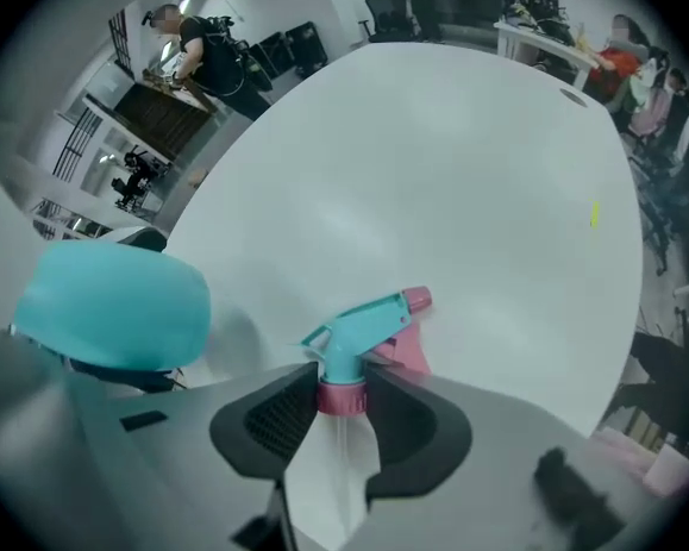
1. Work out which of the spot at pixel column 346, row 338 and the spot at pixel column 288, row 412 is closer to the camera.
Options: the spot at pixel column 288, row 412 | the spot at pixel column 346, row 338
the spot at pixel column 288, row 412
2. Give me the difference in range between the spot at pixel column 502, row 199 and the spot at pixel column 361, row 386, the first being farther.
0.9 inches
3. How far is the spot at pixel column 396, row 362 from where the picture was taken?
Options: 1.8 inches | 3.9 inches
3.9 inches
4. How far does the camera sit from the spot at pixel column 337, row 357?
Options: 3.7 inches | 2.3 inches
3.7 inches
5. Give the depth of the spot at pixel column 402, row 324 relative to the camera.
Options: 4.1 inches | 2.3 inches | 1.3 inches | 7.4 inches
4.1 inches
